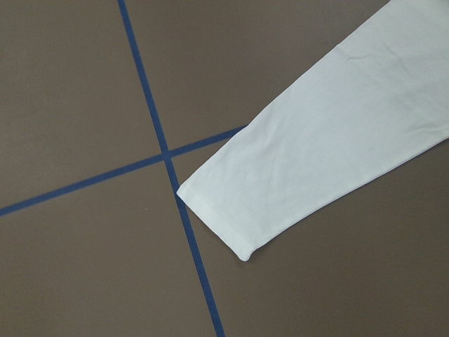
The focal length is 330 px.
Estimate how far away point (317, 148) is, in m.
0.43
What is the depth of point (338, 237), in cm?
41.5
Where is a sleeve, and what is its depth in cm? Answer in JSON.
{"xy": [337, 133], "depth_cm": 43.5}
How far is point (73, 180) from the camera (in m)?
0.44
